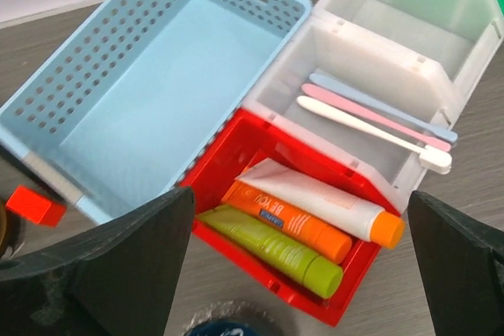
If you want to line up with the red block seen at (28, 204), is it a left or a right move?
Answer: left
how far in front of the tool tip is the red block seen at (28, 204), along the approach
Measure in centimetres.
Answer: 13.5
